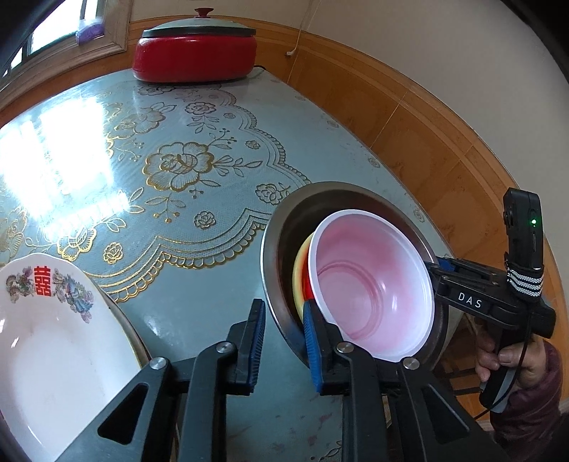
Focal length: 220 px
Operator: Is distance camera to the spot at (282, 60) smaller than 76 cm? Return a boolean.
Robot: false
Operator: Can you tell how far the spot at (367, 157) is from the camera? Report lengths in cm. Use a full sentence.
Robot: Seen from the camera, the spot at (367, 157) lies at a depth of 35.9 cm.
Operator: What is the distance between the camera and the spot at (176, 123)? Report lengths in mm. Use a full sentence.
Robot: Relative to the camera, the spot at (176, 123) sits at a depth of 263 mm.
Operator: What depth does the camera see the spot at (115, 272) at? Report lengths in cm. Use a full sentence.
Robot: The distance from the camera to the spot at (115, 272) is 14.4 cm.
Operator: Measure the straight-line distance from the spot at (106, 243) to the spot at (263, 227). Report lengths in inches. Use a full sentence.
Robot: The actual distance between the spot at (106, 243) and the spot at (263, 227) is close to 6.1 in.
